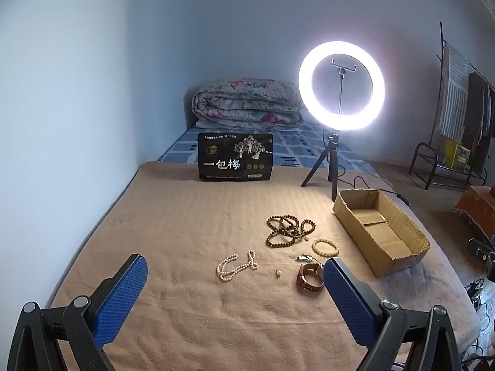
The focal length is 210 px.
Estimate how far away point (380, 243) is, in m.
0.423
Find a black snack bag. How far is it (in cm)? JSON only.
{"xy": [228, 156], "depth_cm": 65.0}
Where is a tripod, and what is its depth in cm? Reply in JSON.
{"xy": [332, 139], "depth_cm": 56.9}
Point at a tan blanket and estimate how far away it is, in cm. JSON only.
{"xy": [252, 331], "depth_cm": 28.1}
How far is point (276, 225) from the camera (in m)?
0.500
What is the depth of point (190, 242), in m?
0.445
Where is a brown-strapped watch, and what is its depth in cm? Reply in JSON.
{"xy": [315, 268], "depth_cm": 37.7}
